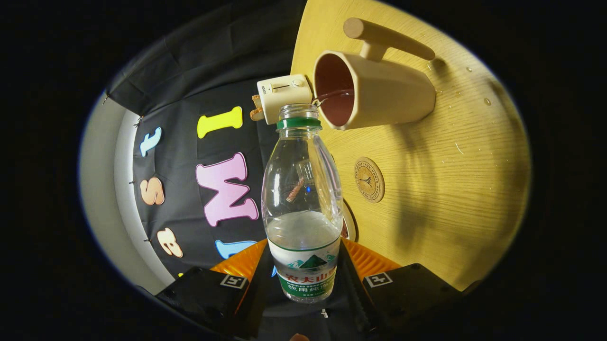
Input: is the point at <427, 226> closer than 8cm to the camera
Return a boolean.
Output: False
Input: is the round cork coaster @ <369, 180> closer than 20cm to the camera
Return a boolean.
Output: False
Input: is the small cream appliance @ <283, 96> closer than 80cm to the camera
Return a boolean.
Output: True
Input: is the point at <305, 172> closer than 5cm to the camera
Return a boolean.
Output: False
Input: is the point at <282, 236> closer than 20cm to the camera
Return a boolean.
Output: True
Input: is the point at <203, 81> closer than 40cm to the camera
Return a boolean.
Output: False
